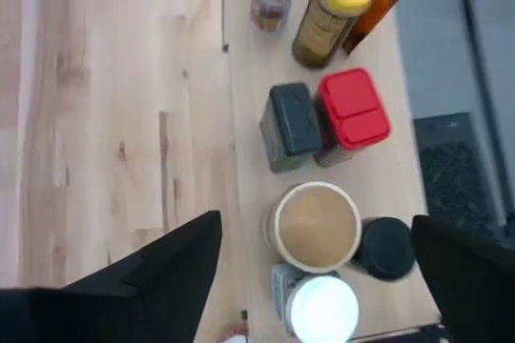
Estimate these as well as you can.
Query: With the camera turning leftward, would whatever is at the centre of the current view leave the shot later or earlier than the black-topped jar at (384, 257)?
Result: later
Query: If grasping right here misses the black-topped jar at (384, 257), should the retry be further to the right or left in the camera view?
Result: right
Query: Which half, bottom or top, does the red-topped tin at (350, 109) occupy after the frame is given a three-quarter turn clockwise?
Result: top
